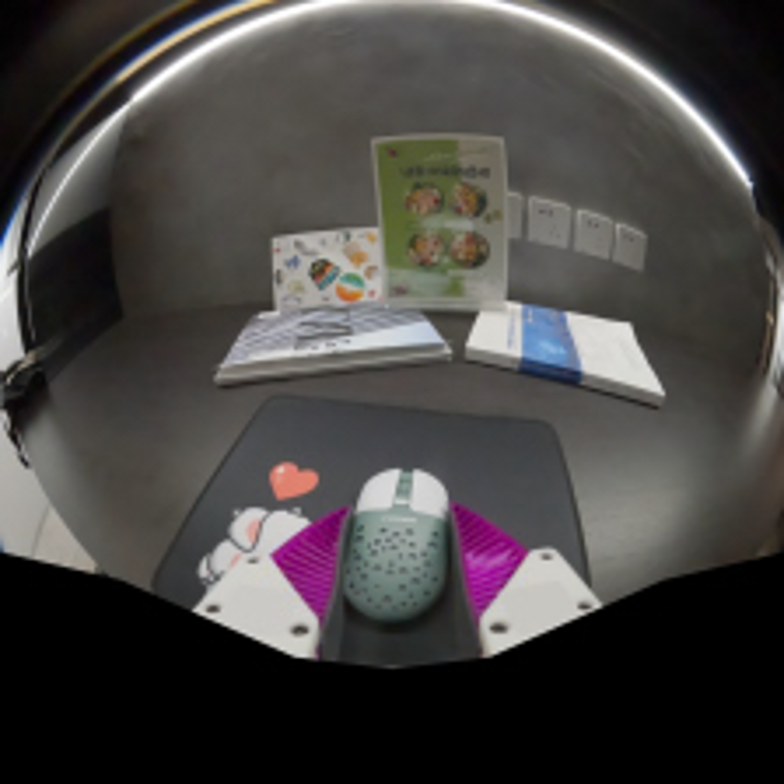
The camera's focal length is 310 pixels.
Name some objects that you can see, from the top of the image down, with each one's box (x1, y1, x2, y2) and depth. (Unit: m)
- green menu sign: [371, 136, 508, 312], 0.410 m
- white wall socket: [508, 192, 525, 238], 0.451 m
- white wall socket: [528, 196, 570, 248], 0.452 m
- white wall socket: [574, 210, 612, 259], 0.443 m
- white wall socket: [612, 224, 648, 273], 0.427 m
- white blue book: [466, 301, 665, 406], 0.369 m
- white blue book: [214, 304, 452, 385], 0.405 m
- black mouse pad: [154, 396, 588, 609], 0.242 m

